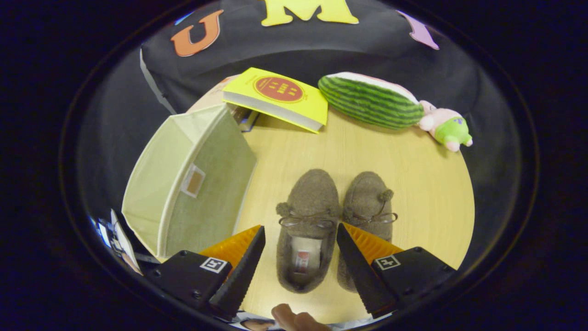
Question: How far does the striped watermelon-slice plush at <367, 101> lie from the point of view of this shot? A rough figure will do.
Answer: 0.28 meters

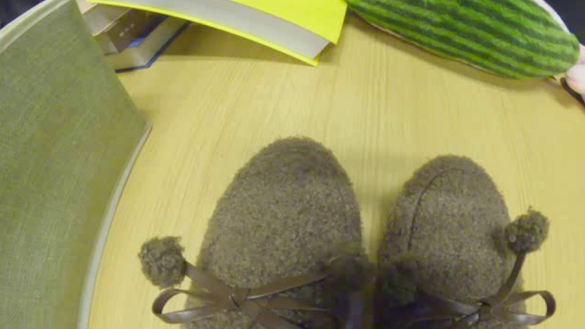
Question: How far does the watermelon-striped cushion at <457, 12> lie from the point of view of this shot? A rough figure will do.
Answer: 0.21 meters

